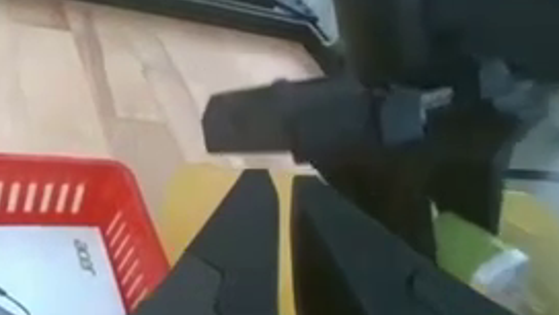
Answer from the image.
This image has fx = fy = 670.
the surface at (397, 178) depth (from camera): 25.7 cm
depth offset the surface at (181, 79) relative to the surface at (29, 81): 8.8 cm
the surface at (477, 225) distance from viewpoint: 29.8 cm
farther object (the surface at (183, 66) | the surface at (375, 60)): the surface at (183, 66)
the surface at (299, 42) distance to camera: 66.9 cm
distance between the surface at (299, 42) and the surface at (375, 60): 41.7 cm
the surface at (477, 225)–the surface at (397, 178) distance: 6.2 cm
